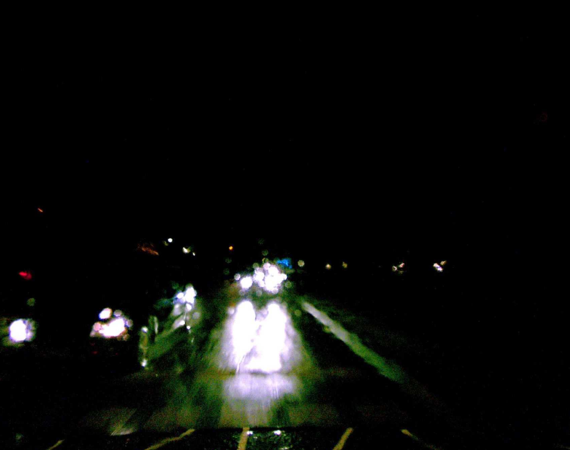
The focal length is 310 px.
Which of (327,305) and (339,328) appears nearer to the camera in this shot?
(339,328)

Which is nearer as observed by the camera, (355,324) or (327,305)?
(355,324)

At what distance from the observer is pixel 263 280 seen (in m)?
17.2

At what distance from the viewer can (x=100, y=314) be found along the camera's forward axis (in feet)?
12.6

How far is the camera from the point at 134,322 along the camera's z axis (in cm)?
402

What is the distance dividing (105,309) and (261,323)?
4.96 m

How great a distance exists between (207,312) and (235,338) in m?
4.75

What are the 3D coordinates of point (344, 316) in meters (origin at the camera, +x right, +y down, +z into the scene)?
(1.63, 2.46, 8.29)

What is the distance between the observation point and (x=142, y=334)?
455 cm

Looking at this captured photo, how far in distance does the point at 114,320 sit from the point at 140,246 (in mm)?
33511

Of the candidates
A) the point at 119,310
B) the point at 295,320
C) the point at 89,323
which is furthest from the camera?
the point at 295,320

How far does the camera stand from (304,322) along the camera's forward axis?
327 inches

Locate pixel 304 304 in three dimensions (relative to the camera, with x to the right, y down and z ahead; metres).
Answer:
(0.82, 3.15, 12.03)

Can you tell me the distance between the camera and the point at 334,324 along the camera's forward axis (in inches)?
291

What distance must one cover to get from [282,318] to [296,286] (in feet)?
32.3

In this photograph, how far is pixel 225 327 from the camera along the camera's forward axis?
26.3ft

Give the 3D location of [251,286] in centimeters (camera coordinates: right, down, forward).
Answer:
(-188, 344, 1702)

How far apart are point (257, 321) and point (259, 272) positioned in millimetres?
9027

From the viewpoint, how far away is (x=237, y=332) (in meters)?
7.57

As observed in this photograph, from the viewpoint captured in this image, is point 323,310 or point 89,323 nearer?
point 89,323

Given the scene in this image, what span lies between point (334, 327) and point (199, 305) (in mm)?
7892

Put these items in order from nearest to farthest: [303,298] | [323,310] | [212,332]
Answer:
[212,332] < [323,310] < [303,298]

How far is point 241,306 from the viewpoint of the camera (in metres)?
12.9
